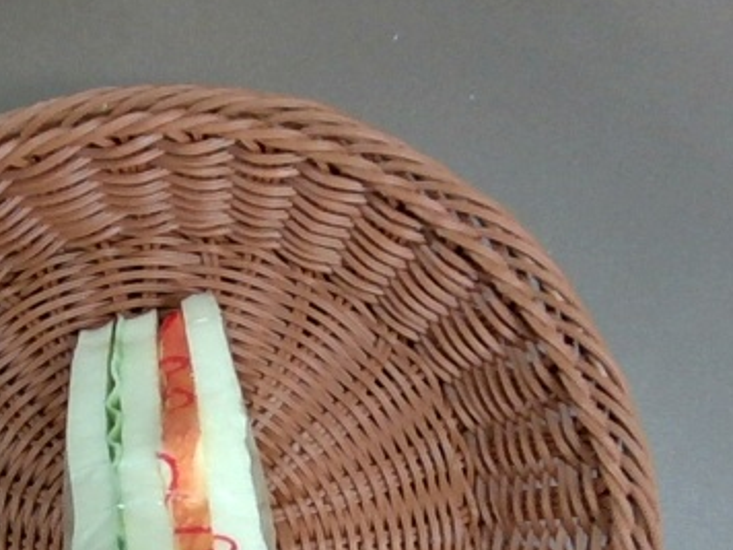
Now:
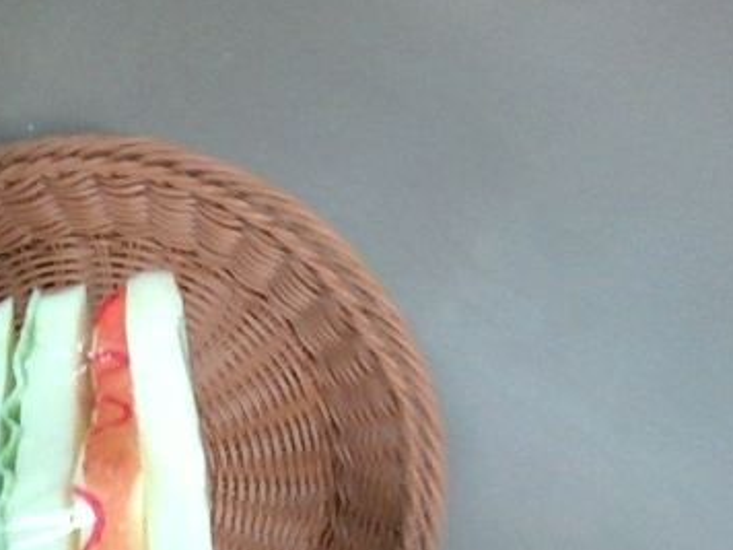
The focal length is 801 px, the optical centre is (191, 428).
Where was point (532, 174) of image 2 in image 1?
out of view
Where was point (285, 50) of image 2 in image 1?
[475, 40]
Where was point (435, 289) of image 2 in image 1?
[629, 366]
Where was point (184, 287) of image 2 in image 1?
[315, 321]
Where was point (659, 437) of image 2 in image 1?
out of view
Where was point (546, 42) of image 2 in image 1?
out of view
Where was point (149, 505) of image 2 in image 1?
moved
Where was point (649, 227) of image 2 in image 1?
out of view
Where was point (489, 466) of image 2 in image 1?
out of view
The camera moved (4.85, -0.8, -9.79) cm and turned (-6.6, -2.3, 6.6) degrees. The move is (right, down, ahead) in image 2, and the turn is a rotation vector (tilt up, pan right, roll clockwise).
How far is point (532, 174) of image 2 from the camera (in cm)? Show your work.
In image 1: out of view, so can't triangulate
Depth ≈ 35.7 cm
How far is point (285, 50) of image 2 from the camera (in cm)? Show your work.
In image 1: (475, 40)
Lens distortion: small
Corrected for the turn = (475, 40) rotated by (6.6, 2.3, -6.6) degrees = (477, -124)
Shift in x = 477 − 285 = 192 px
Pixels from centre = 477 − 191 = 286 px
Depth = (focal length × move right − pixels from centre × move ahead) ÷ shift = (801 × 4.85 − 286 × (-9.79)) ÷ 192 = (3884.85 − (-2799.94)) ÷ 192 = 6684.79 ÷ 192 = 34.8 cm
